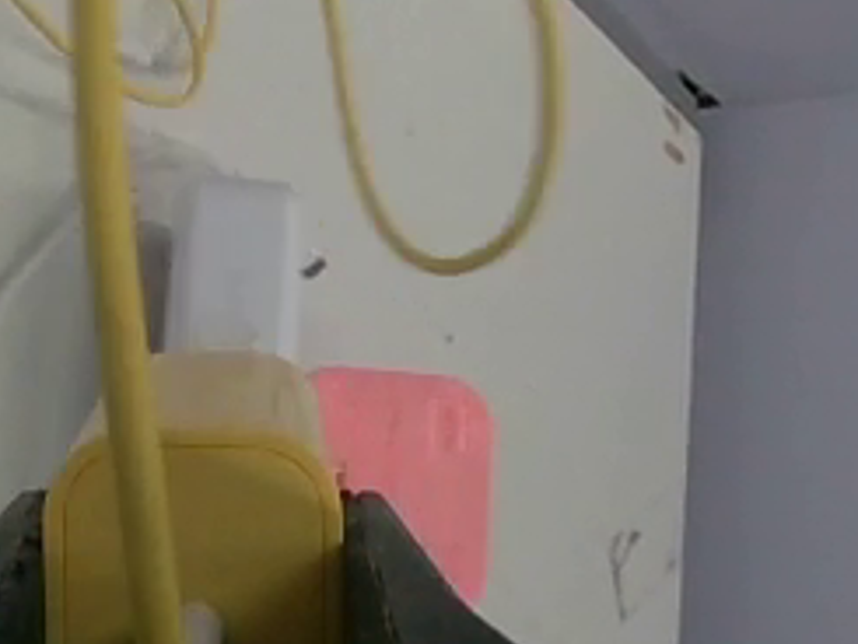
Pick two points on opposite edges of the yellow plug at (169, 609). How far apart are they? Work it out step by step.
True span ≈ 2.6 cm
Edges: (47, 609), (337, 609)
Apparent span = 337 - 47 = 290 px
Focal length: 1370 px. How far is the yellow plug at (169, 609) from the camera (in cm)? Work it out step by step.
Distance from the camera = focal length × true span / apparent span = 1370 × 2.6 / 290 = 12.3 cm
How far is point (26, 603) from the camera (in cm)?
12.2
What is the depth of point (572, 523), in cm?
63.2
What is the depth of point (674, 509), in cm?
74.7
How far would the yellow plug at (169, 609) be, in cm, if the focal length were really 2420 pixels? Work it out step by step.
Distance from the camera = focal length × true span / apparent span = 2420 × 2.6 / 290 = 21.7 cm
